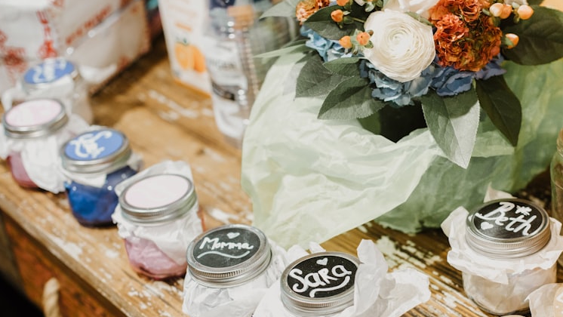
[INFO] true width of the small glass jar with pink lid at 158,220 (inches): 3.1
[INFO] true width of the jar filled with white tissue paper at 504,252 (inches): 3.5
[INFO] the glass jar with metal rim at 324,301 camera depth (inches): 37.6
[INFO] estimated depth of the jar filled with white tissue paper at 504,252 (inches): 39.1
